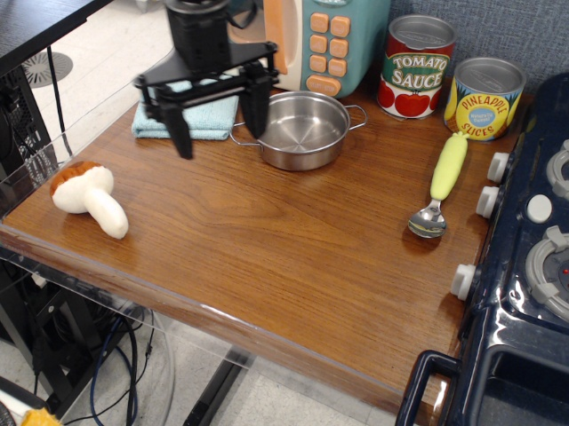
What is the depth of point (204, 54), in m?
0.349
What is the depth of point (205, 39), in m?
0.342
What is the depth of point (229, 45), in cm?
35.4
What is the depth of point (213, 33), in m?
0.342
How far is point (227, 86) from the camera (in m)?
0.381
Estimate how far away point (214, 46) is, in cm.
34.8
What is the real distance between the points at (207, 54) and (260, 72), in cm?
4.7
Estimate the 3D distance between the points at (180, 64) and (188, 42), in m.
0.031
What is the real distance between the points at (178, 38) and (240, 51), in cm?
4.4
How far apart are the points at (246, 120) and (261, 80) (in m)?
0.049
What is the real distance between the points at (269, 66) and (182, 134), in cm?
8.0
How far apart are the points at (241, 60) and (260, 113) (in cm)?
4.4
